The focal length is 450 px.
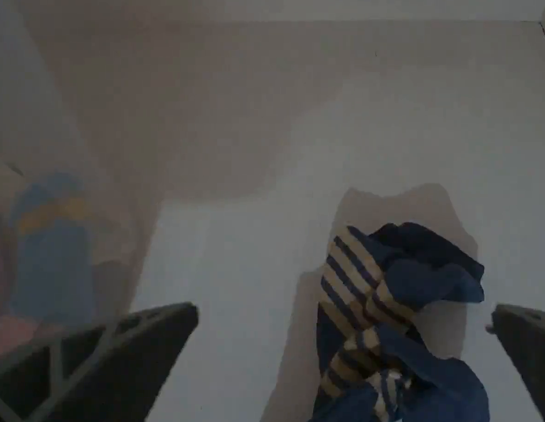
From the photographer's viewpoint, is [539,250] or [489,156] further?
[489,156]

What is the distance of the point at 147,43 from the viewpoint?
44.6cm

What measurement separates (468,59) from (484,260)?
0.630ft

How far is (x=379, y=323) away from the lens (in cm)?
24.5

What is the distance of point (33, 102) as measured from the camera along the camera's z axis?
8.42 inches

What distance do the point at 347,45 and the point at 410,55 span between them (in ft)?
0.19

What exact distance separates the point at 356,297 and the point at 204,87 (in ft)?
0.78

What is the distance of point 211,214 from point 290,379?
128 millimetres

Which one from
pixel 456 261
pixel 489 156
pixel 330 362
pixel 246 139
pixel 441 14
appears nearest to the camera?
pixel 330 362

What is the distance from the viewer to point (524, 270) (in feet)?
0.87

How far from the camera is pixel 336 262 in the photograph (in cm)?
27.5

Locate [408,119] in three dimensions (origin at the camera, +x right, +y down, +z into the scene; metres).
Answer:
(0.105, -0.073, 0.344)

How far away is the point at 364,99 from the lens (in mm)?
361

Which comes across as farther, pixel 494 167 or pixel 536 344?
pixel 494 167

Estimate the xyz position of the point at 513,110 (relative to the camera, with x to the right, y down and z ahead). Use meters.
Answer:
(0.191, -0.081, 0.330)

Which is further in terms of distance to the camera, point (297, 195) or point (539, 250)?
point (297, 195)

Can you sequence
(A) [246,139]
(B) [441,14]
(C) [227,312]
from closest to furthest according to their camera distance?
(C) [227,312] < (A) [246,139] < (B) [441,14]

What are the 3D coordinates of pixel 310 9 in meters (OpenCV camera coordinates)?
(0.031, -0.191, 0.410)

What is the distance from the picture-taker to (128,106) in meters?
0.40

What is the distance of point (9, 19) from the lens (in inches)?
7.18

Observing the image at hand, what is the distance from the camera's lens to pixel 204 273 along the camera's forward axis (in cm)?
30.7

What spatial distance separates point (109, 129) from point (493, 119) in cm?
31.8
